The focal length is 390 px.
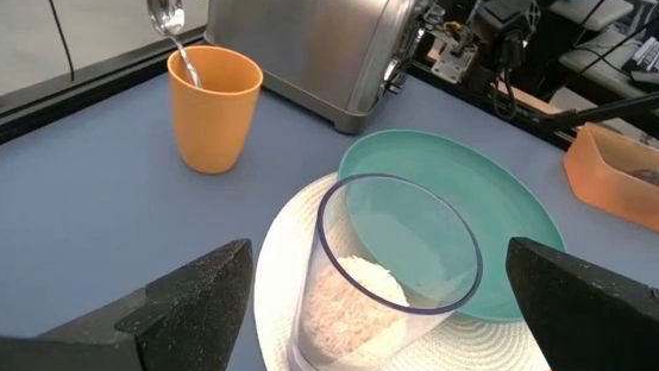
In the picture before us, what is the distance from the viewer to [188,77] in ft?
1.16

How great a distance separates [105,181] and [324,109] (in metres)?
0.26

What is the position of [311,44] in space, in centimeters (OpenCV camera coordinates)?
(-2.1, -16.5, 45.5)

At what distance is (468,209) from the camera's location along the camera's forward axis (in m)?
0.46

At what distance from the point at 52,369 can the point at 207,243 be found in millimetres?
299

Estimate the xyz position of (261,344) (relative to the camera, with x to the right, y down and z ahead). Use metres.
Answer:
(-0.050, 0.116, 0.280)

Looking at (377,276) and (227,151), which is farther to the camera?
(227,151)

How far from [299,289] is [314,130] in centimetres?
23.4

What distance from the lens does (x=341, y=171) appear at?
39.1 cm

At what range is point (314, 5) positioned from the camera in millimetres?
428

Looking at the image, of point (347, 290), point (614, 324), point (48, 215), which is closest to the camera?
point (614, 324)

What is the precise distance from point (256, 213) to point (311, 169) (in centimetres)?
9.3

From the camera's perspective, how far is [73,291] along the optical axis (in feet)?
0.91

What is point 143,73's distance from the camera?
18.37 inches

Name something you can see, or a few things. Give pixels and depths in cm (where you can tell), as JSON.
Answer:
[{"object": "silver spoon", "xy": [171, 23], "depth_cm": 32.8}, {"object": "milk glass", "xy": [382, 290]}]

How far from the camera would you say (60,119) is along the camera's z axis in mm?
391

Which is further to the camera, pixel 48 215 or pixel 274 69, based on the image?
pixel 274 69

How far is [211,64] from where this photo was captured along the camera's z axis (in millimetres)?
367
